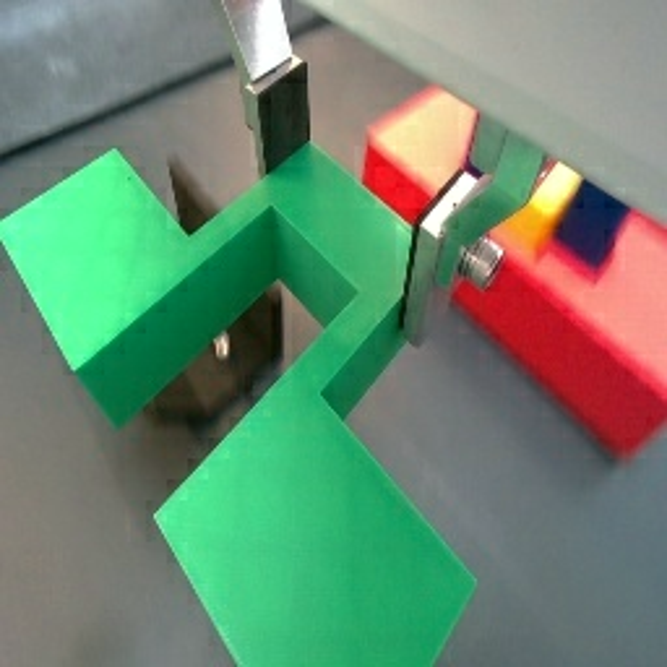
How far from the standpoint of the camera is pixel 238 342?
266mm

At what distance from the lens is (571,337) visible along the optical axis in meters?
0.241

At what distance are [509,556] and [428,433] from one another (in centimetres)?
6.6

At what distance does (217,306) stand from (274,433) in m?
0.057

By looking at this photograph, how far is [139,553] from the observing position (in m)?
0.208

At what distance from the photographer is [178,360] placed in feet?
0.492

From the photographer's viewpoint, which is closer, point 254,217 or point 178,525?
point 178,525

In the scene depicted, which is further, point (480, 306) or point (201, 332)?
point (480, 306)

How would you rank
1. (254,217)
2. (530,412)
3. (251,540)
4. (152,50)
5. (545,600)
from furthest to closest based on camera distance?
(152,50), (530,412), (545,600), (254,217), (251,540)

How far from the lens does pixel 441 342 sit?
286 millimetres

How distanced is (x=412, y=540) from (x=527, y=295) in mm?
196

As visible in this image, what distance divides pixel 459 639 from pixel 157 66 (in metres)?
0.437

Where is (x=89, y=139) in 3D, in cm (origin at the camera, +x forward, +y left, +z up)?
(36.4, 21.3, 13.1)

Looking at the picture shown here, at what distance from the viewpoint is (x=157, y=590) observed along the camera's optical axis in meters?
0.201

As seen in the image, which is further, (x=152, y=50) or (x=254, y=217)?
(x=152, y=50)

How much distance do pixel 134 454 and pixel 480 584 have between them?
198 millimetres

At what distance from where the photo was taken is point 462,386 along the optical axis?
0.270 metres

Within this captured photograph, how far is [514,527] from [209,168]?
312mm

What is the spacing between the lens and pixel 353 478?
0.104 metres

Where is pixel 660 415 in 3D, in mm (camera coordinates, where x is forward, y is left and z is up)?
(220, -183, -34)

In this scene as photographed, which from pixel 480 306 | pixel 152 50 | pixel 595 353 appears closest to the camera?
pixel 595 353

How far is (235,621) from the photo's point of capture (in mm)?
89

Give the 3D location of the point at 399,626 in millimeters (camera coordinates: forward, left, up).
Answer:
(89, -16, -49)
